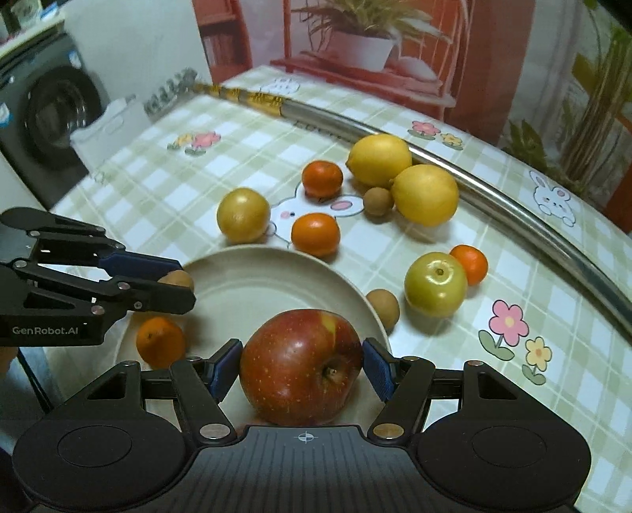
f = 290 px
Camera-to-spot at (180, 332) range? Answer: About 20 centimeters.
Depth reading at the spot at (544, 160)? Answer: 41 centimeters, roughly.
Which one is farther, camera-wise: the spot at (301, 100) or the spot at (419, 228)? Answer: Looks like the spot at (301, 100).
Does the spot at (407, 159) lie beyond 50 centimeters of the camera? (yes/no) Answer: no
how far away is the spot at (399, 274) from the spot at (419, 228) Answer: Best guess: 6 centimeters.
